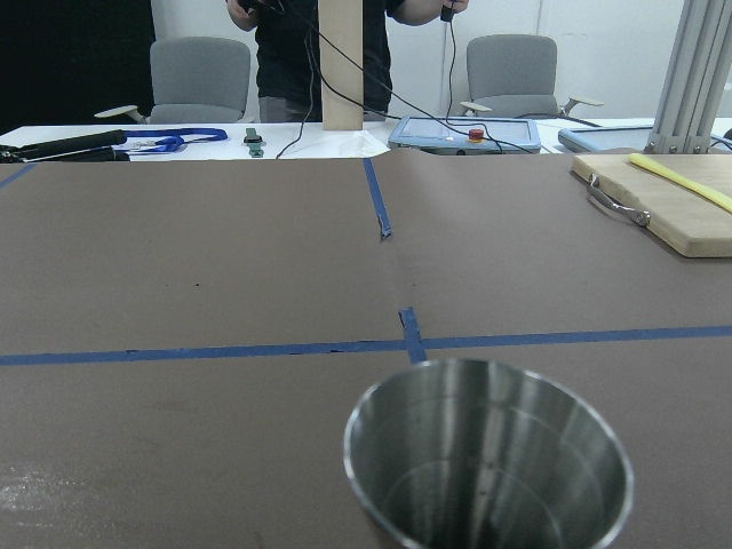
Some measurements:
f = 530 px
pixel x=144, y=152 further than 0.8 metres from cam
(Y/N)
Y
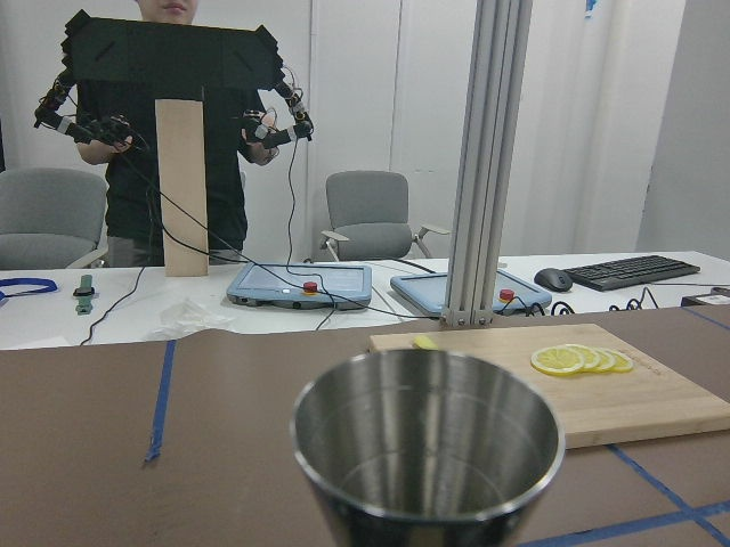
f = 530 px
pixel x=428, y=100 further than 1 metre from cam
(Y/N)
Y
